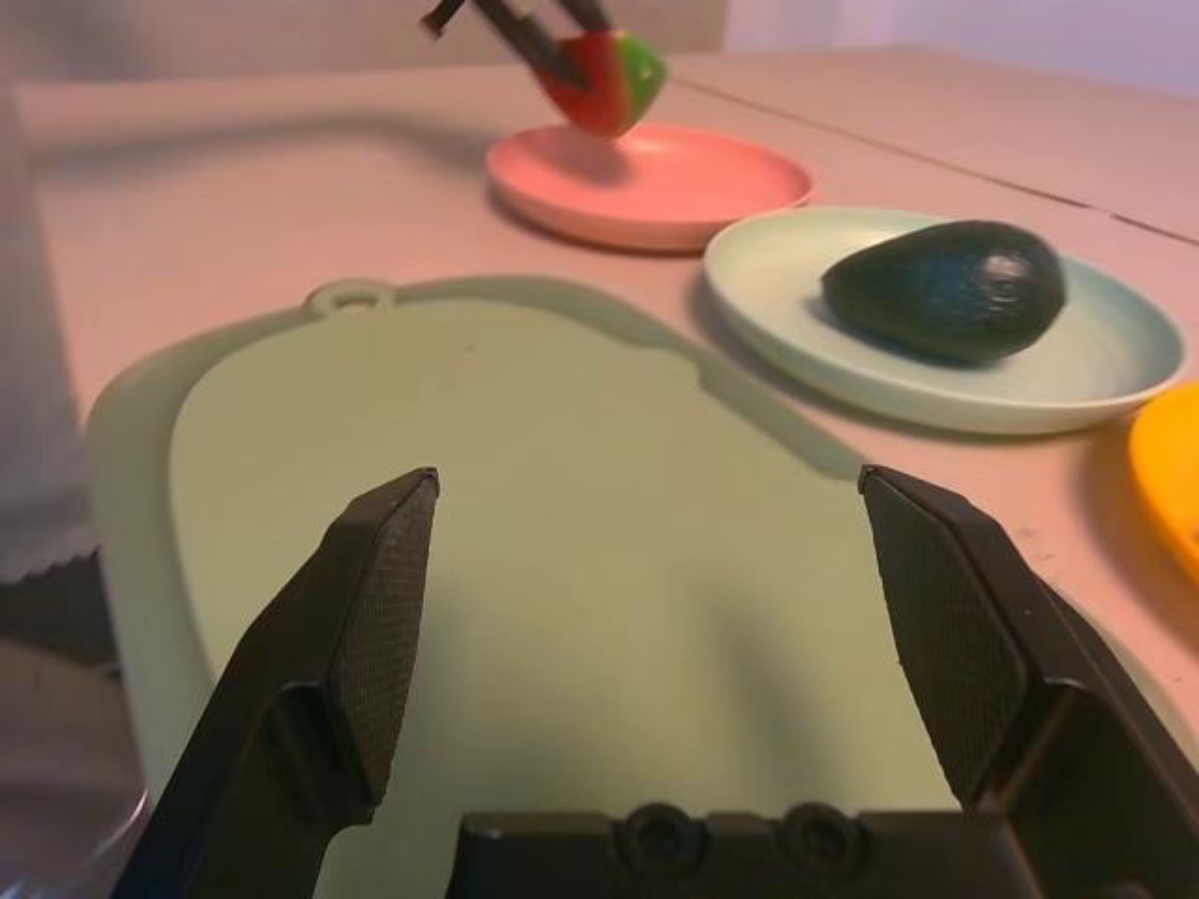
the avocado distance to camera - 25.9 centimeters
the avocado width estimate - 4.9 centimeters
